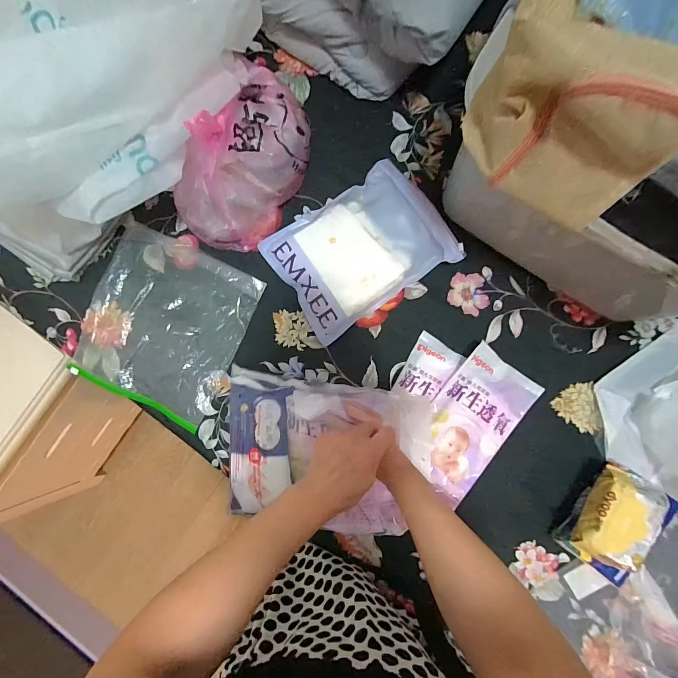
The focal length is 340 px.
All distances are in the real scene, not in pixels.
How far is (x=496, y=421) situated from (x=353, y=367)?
0.245 meters

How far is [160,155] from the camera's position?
0.431m

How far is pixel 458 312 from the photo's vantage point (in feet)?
2.000

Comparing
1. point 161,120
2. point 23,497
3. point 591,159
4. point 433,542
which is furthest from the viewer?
point 23,497

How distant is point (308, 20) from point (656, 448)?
856mm

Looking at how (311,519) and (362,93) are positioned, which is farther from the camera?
(362,93)

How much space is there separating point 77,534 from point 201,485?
1.359ft

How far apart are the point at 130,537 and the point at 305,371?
1.007m

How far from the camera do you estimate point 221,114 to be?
489 mm

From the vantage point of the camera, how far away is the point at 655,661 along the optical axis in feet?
1.655

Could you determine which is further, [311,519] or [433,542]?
[433,542]

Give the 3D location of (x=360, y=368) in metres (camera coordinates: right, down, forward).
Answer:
(0.033, 0.053, 0.584)

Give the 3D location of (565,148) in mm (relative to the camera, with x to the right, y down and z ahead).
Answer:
(188, -157, 319)

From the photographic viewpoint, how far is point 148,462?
3.593ft

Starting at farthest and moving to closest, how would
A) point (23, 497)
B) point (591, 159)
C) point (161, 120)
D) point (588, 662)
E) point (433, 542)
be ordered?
point (23, 497)
point (588, 662)
point (161, 120)
point (433, 542)
point (591, 159)

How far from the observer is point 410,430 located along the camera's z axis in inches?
19.15

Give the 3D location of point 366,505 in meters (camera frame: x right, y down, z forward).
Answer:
(0.036, 0.227, 0.450)

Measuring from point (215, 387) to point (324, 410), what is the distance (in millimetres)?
229

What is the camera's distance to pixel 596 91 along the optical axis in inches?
10.48

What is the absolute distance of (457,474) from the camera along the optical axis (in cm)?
54.2

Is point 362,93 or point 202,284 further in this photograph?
point 362,93

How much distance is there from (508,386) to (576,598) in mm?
343

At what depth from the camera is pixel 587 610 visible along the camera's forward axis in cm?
52.7
